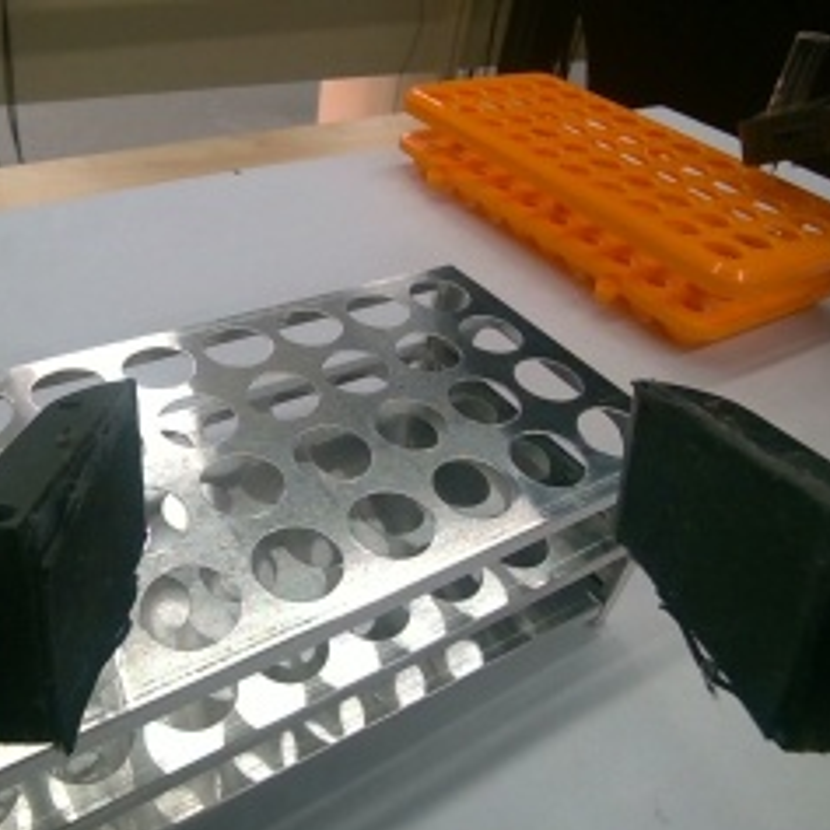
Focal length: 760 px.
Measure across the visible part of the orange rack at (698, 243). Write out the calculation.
Real span ≈ 23.9 cm
Opposite edges: (412, 111), (814, 300)
Span in pixels = √((814 - 412)² + (300 - 111)²) = 444 px
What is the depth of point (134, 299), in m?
0.351
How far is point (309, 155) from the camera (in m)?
0.536
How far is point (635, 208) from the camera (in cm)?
36.5
